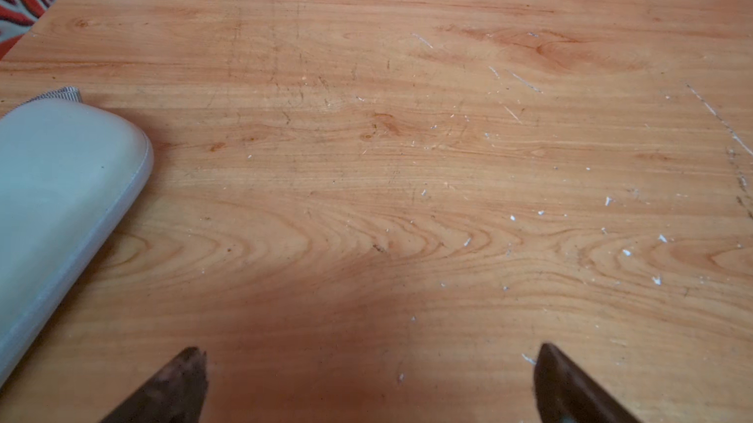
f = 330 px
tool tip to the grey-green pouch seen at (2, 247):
14 centimetres.
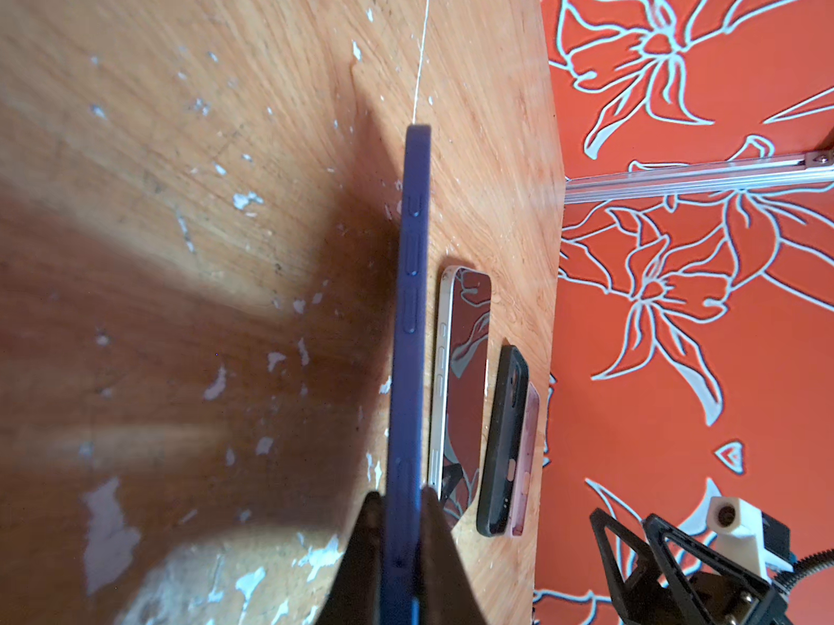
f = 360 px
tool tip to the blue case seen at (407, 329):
5 centimetres.
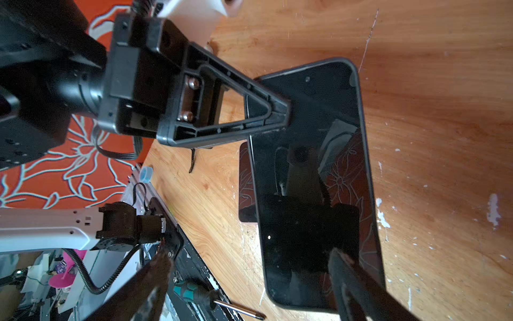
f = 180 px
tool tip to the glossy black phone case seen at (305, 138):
8 centimetres.
